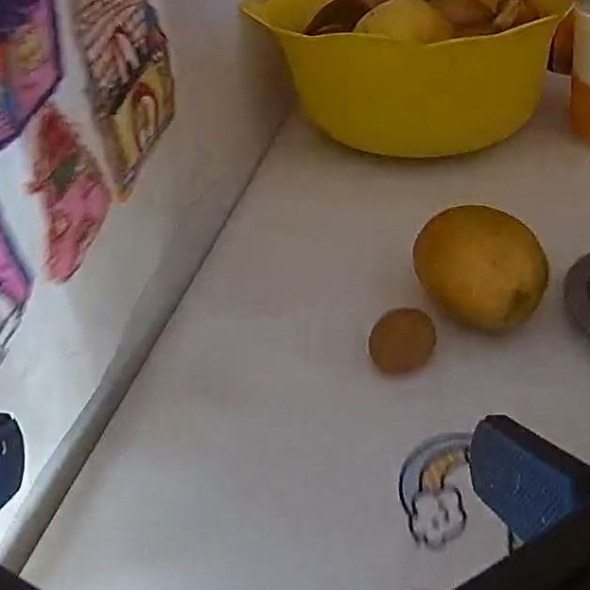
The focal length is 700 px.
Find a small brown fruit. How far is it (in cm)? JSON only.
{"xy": [400, 340], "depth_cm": 27.6}
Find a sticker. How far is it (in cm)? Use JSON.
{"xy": [436, 494], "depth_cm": 23.1}
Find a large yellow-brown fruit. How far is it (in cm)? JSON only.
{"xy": [480, 268], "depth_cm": 27.2}
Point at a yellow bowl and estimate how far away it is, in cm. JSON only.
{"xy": [417, 69], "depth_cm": 35.6}
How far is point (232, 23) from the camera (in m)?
0.403
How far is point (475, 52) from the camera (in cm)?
34.5
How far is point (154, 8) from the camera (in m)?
0.302
